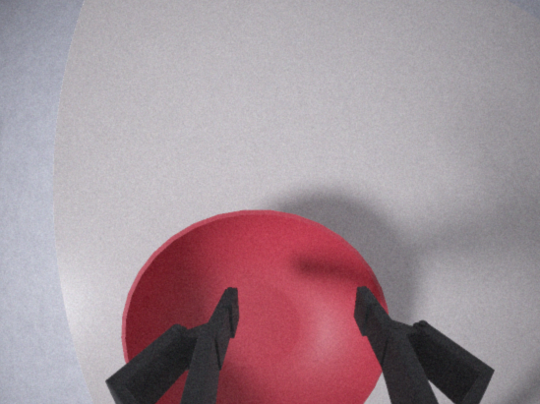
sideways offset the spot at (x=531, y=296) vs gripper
Right: 34.9 centimeters
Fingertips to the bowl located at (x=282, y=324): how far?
7.0 centimeters
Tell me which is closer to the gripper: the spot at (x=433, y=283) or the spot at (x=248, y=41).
The spot at (x=433, y=283)
